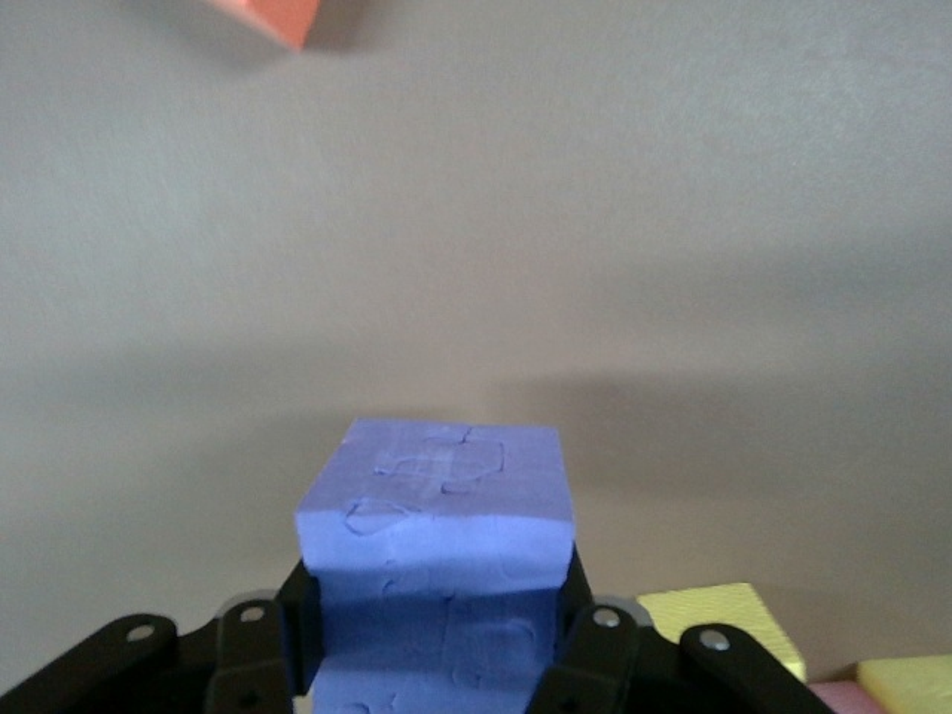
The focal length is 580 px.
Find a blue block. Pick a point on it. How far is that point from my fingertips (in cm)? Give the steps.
Where the fingertips would meet: pixel (444, 581), depth ≈ 16.4 cm
Blue block: pixel (438, 531), depth ≈ 12.5 cm
Forward = object depth - fingertip depth = 12.5 - 16.4 = -3.9 cm
Right of the fingertips ≈ 0.1 cm
Down from the fingertips ≈ -2.6 cm
Straight-line distance = √(forward² + right² + down²) = √((-3.9)² + 0.1² + (-2.6)²) = 4.7 cm
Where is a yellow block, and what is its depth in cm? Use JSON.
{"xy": [735, 603], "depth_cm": 29.3}
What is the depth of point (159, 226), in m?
0.27
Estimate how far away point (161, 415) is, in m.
0.29
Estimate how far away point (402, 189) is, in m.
0.27
